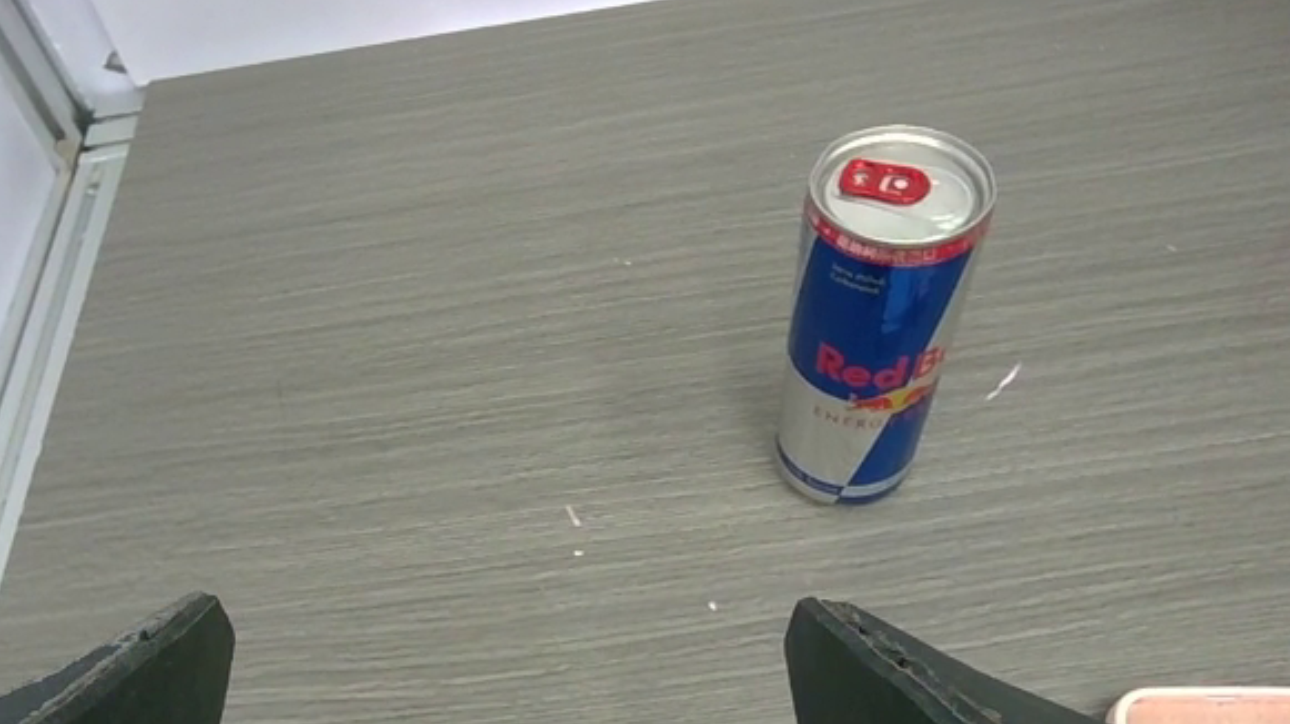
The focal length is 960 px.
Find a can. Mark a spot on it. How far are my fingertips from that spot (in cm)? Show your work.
Where the fingertips would meet: at (520, 619), depth: about 14.9 cm
Can: at (898, 203), depth: about 27.1 cm
Forward = object depth - fingertip depth = 27.1 - 14.9 = 12.2 cm
Right of the fingertips: about 10.5 cm
Down from the fingertips: about -10.3 cm
Straight-line distance = sqrt(forward^2 + right^2 + down^2) = sqrt(12.2^2 + 10.5^2 + (-10.3)^2) = 19.1 cm
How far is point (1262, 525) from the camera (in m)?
0.344
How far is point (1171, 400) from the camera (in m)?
0.379
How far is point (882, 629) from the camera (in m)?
0.126
